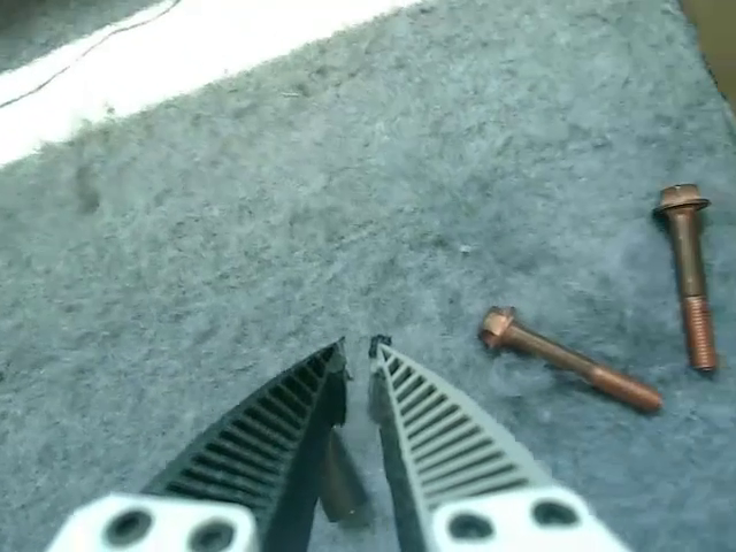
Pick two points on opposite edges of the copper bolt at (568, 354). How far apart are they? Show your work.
True span ≈ 7.2 cm
Edges: (484, 319), (657, 392)
Span in pixels = √((657 − 484)² + (392 − 319)²) = 188 px
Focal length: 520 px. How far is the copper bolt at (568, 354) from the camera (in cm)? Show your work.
Depth = focal length × true span / span in pixels = 520 × 7.2 / 188 = 19.9 cm
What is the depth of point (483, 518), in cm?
7.3
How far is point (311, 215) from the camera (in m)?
0.24
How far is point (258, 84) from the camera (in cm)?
26.4
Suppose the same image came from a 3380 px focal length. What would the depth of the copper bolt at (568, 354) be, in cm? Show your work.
Depth = focal length × true span / span in pixels = 3380 × 7.2 / 188 = 129.4 cm
